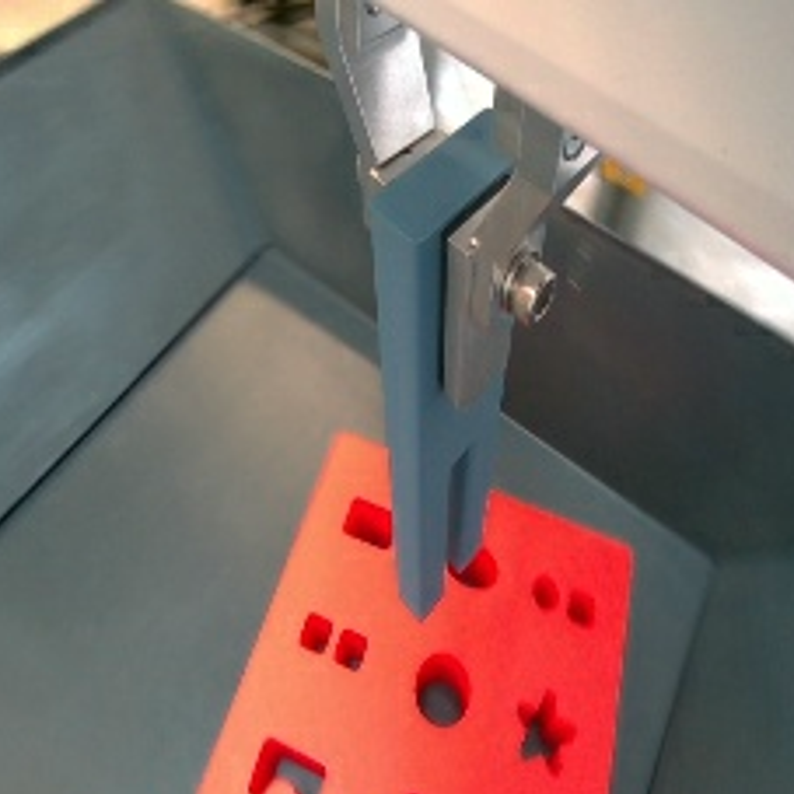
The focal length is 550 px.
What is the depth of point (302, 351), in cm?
52.4
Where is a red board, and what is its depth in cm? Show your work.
Location: (372, 746)
Endpoints: (258, 645), (611, 781)
Span in pixels = √((611 − 258)² + (781 − 645)²) = 378 px
Actual span ≈ 22.9 cm
Depth = focal length × actual span / span in pixels = 550 × 22.9 / 378 = 33.3 cm
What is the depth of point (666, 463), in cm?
43.1
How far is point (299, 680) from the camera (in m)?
0.347
